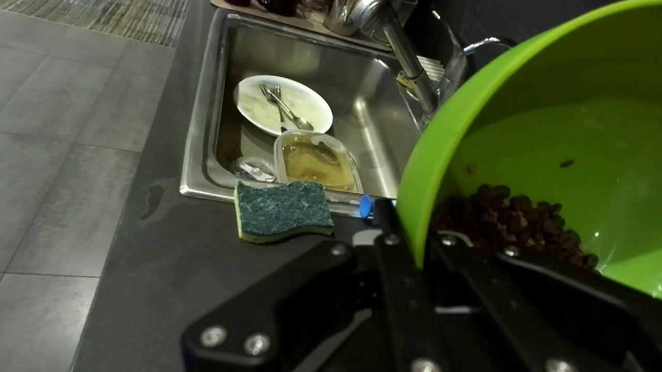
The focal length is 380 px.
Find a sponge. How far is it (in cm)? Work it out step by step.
Position in the image: (281, 211)
Edges: (236, 212), (329, 212)
Size in the image = 329 - 236 = 93 px
Real size: about 10.8 cm
Distance = focal length * real size / size in the image = 380 * 10.8 / 93 = 44.1 cm
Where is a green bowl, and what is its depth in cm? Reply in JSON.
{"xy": [559, 105], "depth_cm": 20.7}
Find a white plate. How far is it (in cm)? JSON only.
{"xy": [306, 104], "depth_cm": 85.8}
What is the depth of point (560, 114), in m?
0.211
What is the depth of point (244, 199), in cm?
42.2
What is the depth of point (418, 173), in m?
0.143
